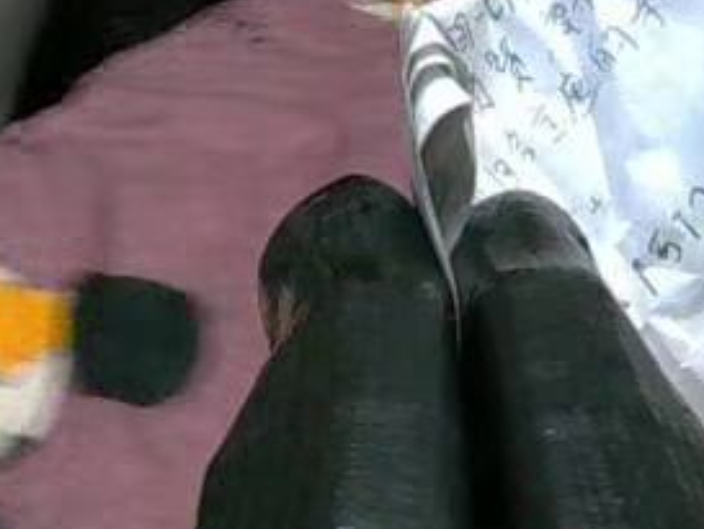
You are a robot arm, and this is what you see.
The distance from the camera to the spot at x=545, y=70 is 122 mm.
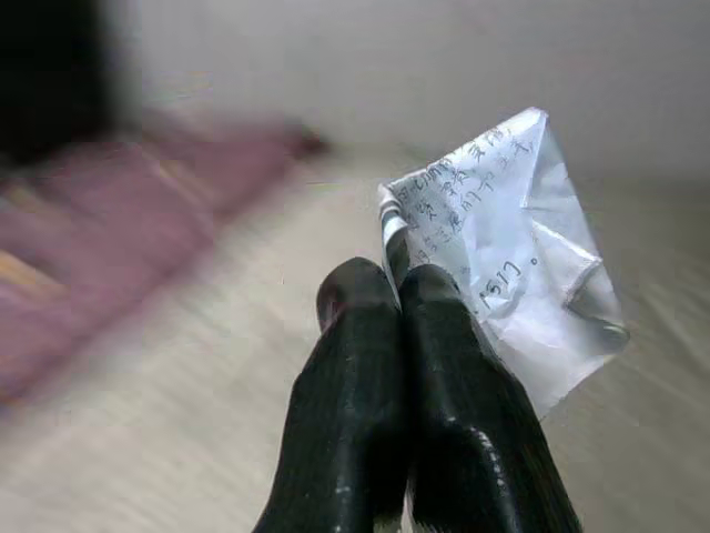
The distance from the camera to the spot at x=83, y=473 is 461 mm.
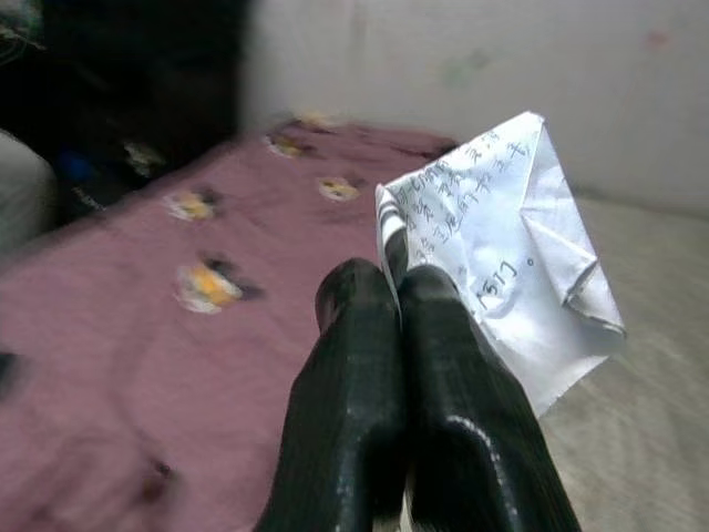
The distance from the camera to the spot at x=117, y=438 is 417 mm.
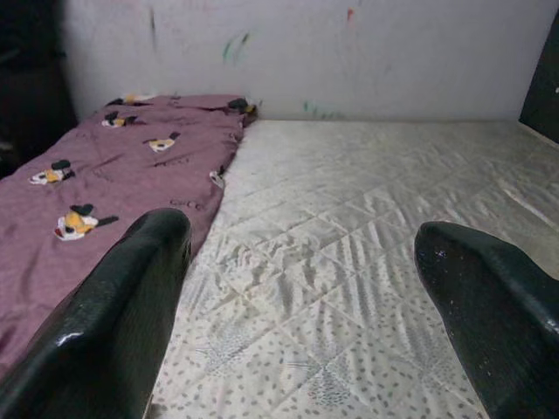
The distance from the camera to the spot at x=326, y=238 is 750 mm.
